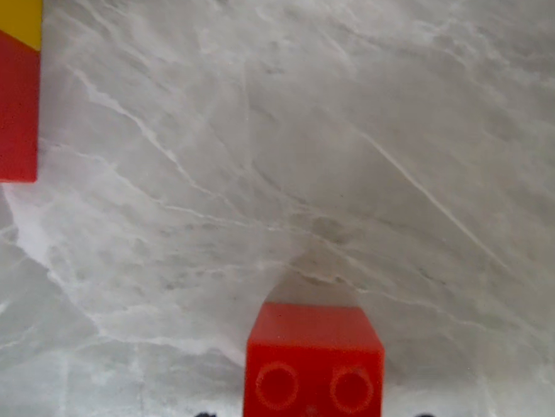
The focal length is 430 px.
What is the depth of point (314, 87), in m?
0.136
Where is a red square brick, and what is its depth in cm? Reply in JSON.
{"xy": [314, 354], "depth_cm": 9.5}
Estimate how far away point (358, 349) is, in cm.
9.6
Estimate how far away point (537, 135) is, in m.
0.137
